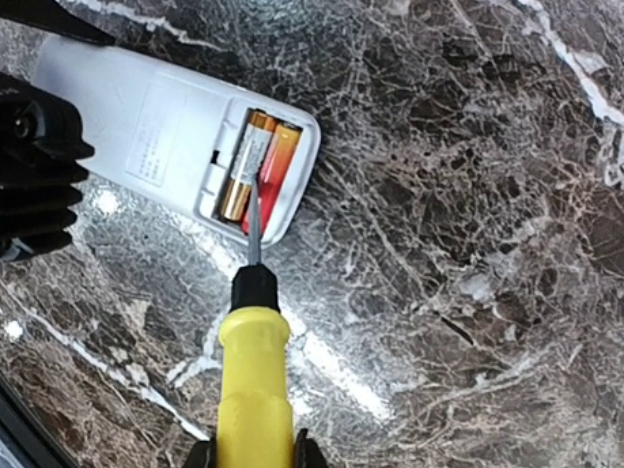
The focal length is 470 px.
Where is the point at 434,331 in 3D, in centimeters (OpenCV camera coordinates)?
(4.9, 3.8, 17.8)

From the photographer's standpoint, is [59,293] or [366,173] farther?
[59,293]

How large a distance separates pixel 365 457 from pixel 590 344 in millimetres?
110

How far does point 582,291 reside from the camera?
0.533ft

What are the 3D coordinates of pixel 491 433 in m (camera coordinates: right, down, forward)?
(0.080, 0.085, 0.181)

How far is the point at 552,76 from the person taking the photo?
0.151 m

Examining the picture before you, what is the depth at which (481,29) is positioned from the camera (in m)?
0.153

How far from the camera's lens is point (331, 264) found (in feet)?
0.599

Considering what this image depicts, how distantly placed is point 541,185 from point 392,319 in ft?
0.253

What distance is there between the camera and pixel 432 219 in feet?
0.560

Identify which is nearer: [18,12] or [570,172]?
[18,12]

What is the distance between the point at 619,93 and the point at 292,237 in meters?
0.141

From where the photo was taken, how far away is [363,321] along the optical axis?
0.604 ft

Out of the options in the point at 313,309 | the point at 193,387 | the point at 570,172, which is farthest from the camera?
the point at 193,387

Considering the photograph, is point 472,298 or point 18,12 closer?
point 18,12

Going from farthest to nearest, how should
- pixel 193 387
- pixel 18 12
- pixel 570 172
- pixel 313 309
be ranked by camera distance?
pixel 193 387
pixel 313 309
pixel 570 172
pixel 18 12

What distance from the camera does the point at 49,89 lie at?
17.5 cm

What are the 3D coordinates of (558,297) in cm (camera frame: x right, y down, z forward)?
(9.7, 2.5, 16.5)

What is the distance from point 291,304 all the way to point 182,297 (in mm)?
50

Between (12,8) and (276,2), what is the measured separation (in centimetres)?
9.9

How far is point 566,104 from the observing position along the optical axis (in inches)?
5.97

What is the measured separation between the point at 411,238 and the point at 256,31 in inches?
3.95

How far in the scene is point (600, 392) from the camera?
0.548 ft
